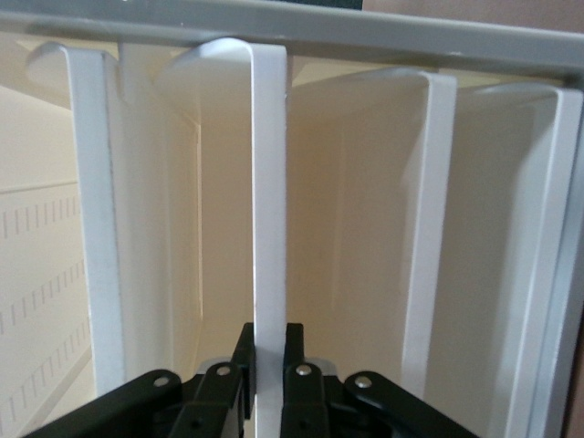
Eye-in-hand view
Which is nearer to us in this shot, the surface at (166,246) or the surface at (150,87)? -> the surface at (150,87)
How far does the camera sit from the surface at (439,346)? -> 255 millimeters
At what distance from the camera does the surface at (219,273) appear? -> 441 millimeters
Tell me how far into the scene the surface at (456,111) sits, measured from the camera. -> 224 millimeters
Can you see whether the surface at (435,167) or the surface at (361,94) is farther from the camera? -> the surface at (361,94)
